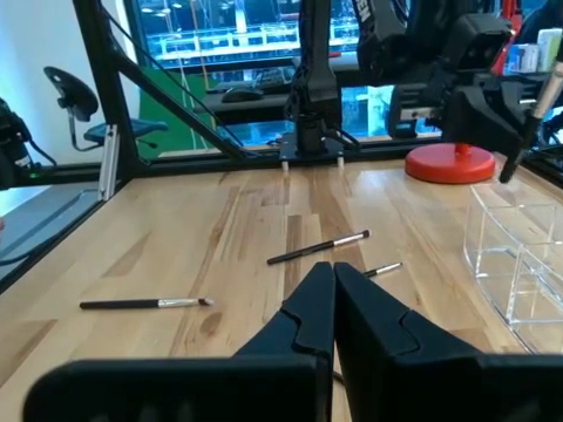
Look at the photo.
In this image, the depth of the spot at (x=486, y=168) is roughly 58.6 centimetres.
A straight line from the spot at (x=405, y=74) to the spot at (x=32, y=174) would be 71.3 centimetres long.
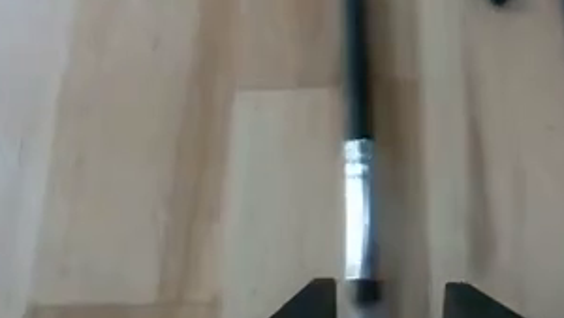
In this image, the depth of the spot at (x=485, y=247) is roughly 12.1 centimetres.
A straight line from the spot at (x=555, y=258) to the spot at (x=485, y=247) would be 1.4 centimetres long.
